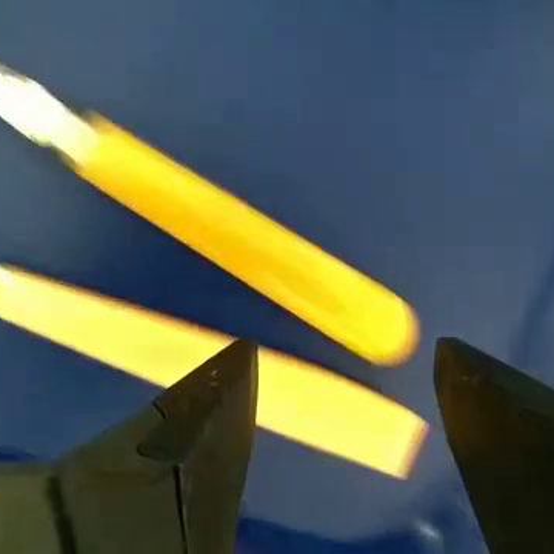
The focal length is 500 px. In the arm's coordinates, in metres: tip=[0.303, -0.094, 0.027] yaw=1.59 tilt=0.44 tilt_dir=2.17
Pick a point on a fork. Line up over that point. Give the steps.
Fork: at (220, 231)
Where the gripper would land: (296, 338)
Offset right in the picture ≈ -0.020 m
Offset up in the picture ≈ 0.029 m
Picture right, in the arm's axes = (cos(yaw), sin(yaw)) = (cos(1.59), sin(1.59)) = (-0.019, 1.000)
Picture up, in the arm's axes = (-sin(yaw), cos(yaw)) = (-1.000, -0.019)
Move = offset right × picture right + offset up × picture up = -0.020 × (-0.019, 1.000) + 0.029 × (-1.000, -0.019) = (-0.029, -0.021) m
Goal = tip + move = (0.303, -0.094) + (-0.029, -0.021) = (0.274, -0.115) m
Length of the move = √((-0.029)² + (-0.021)²) = 0.036 m
Already lined up (within 0.02 m)? 0.036 ≥ 0.02, so no
